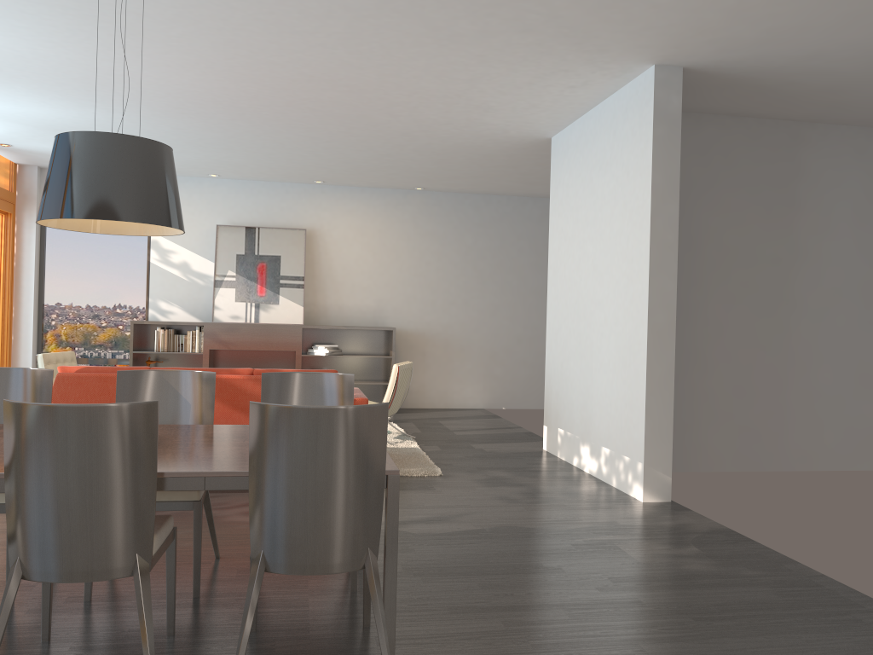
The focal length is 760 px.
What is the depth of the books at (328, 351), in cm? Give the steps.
Endpoints: (307, 351), (342, 351)
Real span ≈ 47.8 cm
Apparent span = 342 - 307 = 35 px
Distance = focal length × real span / apparent span = 760 × 47.8 / 35 = 1037.9 cm
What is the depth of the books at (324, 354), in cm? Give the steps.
Endpoints: (306, 353), (343, 353)
Real span ≈ 49.2 cm
Apparent span = 343 - 306 = 37 px
Distance = focal length × real span / apparent span = 760 × 49.2 / 37 = 1010.6 cm
